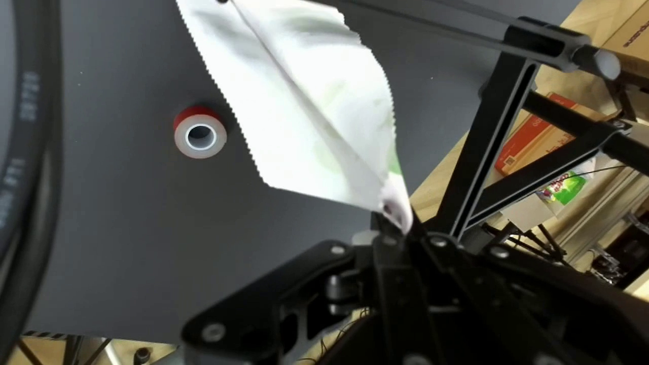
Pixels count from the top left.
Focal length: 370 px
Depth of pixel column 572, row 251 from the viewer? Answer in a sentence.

From the viewpoint of this photo, pixel column 572, row 251 is 2.83 m away.

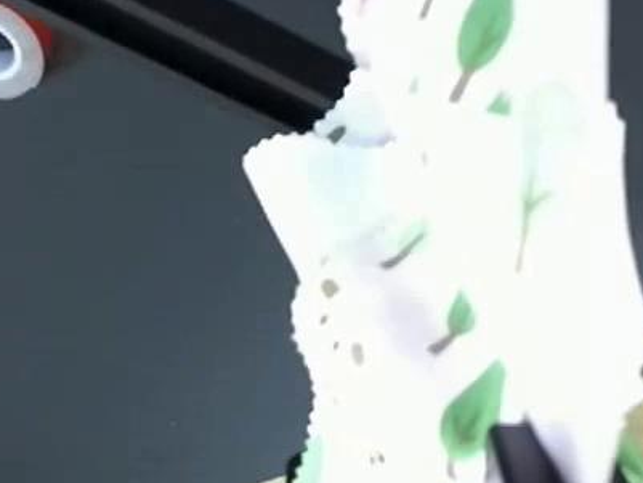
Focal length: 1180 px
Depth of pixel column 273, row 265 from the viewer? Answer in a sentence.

From the viewpoint of this photo, pixel column 273, row 265 is 0.68 m away.

